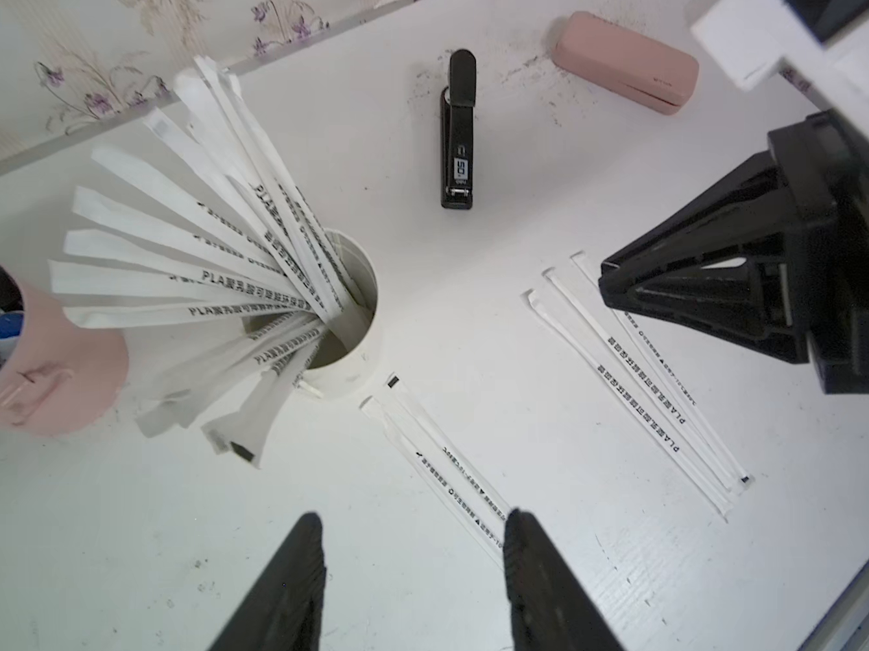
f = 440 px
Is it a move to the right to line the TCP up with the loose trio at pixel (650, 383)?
Yes
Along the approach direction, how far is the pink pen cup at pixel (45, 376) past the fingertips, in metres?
0.164 metres
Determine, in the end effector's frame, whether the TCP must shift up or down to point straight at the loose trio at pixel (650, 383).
Down
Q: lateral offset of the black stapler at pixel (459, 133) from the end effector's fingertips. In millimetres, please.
Right 34 millimetres
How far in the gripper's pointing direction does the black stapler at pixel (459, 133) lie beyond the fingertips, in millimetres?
388 millimetres
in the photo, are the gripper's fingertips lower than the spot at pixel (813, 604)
No
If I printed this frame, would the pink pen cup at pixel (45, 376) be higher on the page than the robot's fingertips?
Yes
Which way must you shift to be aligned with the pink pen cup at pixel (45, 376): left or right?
Left
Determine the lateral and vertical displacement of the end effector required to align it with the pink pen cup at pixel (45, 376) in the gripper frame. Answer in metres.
Left 0.244 metres, then down 0.087 metres
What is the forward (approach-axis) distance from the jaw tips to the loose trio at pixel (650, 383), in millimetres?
257 millimetres
